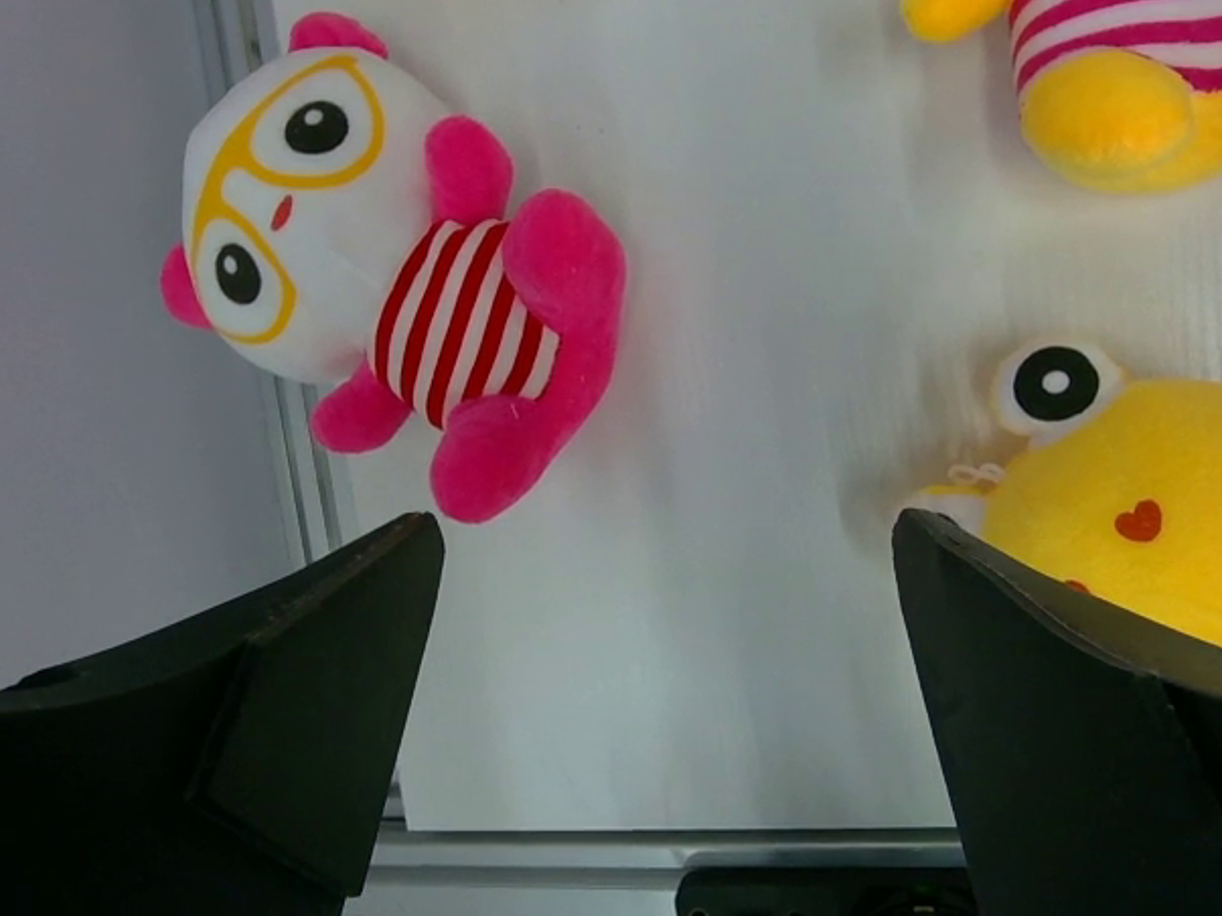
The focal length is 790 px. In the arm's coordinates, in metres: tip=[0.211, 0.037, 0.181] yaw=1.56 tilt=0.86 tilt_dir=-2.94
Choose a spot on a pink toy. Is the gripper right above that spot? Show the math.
Pink toy: at (353, 252)
Where the gripper would land: (772, 463)
Offset right in the picture ≈ -0.132 m
Offset up in the picture ≈ 0.077 m
Picture right, in the arm's axes = (cos(yaw), sin(yaw)) = (cos(1.56), sin(1.56)) = (0.011, 1.000)
Picture up, in the arm's axes = (-sin(yaw), cos(yaw)) = (-1.000, 0.011)
Move = offset right * picture right + offset up * picture up = -0.132 * (0.011, 1.000) + 0.077 * (-1.000, 0.011) = (-0.078, -0.131) m
New position = tip + move = (0.211, 0.037) + (-0.078, -0.131) = (0.133, -0.094) m
Length of the move = sqrt((-0.078)^2 + (-0.131)^2) = 0.152 m
Lined up (within 0.02 m)? 0.152 >= 0.02, so no
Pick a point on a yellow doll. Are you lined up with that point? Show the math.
Yellow doll: at (1156, 49)
Where the gripper would land: (772, 463)
Offset right in the picture ≈ 0.115 m
Offset up in the picture ≈ 0.120 m
Picture right, in the arm's axes = (cos(yaw), sin(yaw)) = (cos(1.56), sin(1.56)) = (0.011, 1.000)
Picture up, in the arm's axes = (-sin(yaw), cos(yaw)) = (-1.000, 0.011)
Move = offset right * picture right + offset up * picture up = 0.115 * (0.011, 1.000) + 0.120 * (-1.000, 0.011) = (-0.119, 0.116) m
New position = tip + move = (0.211, 0.037) + (-0.119, 0.116) = (0.092, 0.153) m
Length of the move = sqrt((-0.119)^2 + 0.116^2) = 0.166 m
Lined up (within 0.02 m)? 0.166 >= 0.02, so no
